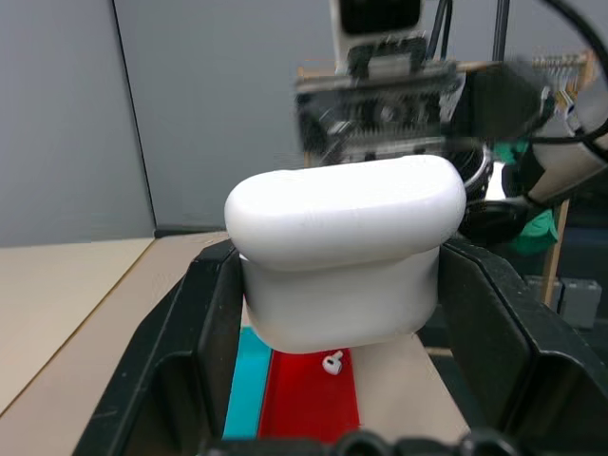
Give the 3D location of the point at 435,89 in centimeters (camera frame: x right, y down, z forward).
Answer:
(5.0, -5.3, 14.2)

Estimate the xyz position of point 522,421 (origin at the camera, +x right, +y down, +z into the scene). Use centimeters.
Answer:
(3.8, 3.4, 6.4)

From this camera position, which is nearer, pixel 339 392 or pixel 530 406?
pixel 530 406

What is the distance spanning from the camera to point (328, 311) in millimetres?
92

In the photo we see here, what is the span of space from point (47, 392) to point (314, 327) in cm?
39.2

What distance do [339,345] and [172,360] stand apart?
0.154ft

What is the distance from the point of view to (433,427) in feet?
0.930

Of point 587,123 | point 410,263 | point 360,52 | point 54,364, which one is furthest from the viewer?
point 54,364

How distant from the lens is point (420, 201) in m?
0.077

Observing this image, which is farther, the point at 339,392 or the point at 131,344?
the point at 339,392

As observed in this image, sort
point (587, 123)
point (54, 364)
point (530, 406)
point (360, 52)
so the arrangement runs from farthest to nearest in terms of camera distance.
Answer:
point (54, 364), point (587, 123), point (360, 52), point (530, 406)

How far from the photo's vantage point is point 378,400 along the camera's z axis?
0.314 m

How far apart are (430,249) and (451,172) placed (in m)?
0.018

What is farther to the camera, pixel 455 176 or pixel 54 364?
pixel 54 364

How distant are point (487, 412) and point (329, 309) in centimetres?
3.9

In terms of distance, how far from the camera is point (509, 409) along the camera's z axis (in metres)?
0.064

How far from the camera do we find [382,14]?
15.0 cm

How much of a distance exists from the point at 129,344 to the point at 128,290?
1.828 ft

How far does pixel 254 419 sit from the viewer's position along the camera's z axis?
30.0 centimetres

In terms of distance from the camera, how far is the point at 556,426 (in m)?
0.060

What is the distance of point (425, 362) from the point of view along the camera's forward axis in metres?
0.353

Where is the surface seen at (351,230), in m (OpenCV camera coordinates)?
(0.010, 0.000, 0.077)

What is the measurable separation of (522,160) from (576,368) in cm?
31.5
